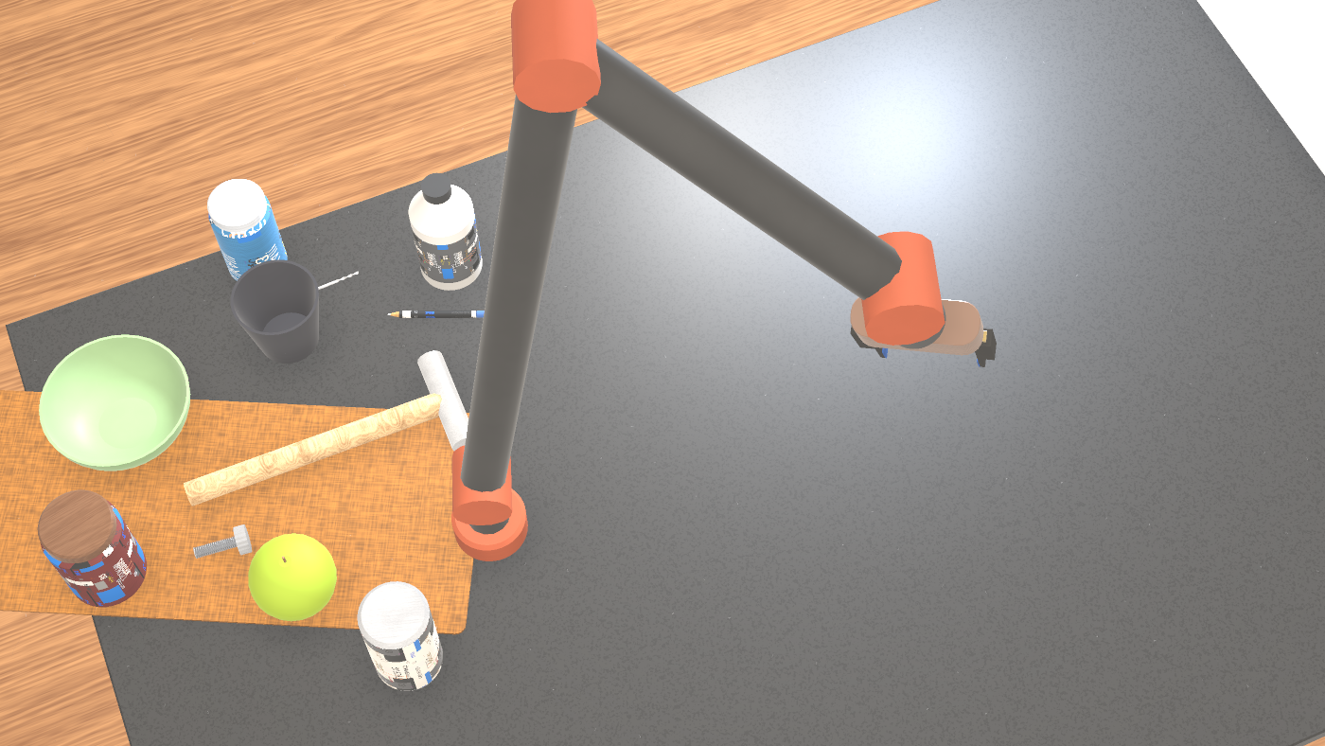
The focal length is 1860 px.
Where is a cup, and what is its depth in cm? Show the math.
Location: (278, 309)
Opposite edges: (274, 260), (274, 361)
Apparent size = 361 − 260 = 101 px
True size ≈ 10.5 cm
Depth = focal length × true size / apparent size = 1860 × 10.5 / 101 = 193.4 cm
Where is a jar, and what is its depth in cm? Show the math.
Location: (244, 225)
Opposite edges: (227, 181), (259, 262)
Apparent size = √((259 − 227)² + (262 − 181)²) = 87 px
True size ≈ 9.2 cm
Depth = focal length × true size / apparent size = 1860 × 9.2 / 87 = 196.7 cm
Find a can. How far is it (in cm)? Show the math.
Location: (400, 635)
Opposite edges: (367, 647), (434, 624)
Apparent size = √((434 − 367)² + (647 − 624)²) = 71 px
True size ≈ 6.4 cm
Depth = focal length × true size / apparent size = 1860 × 6.4 / 71 = 167.7 cm
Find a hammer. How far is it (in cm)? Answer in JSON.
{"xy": [346, 435], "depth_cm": 189.2}
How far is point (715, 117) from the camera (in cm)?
211.6
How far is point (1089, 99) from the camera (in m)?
2.125
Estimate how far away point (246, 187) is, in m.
1.926
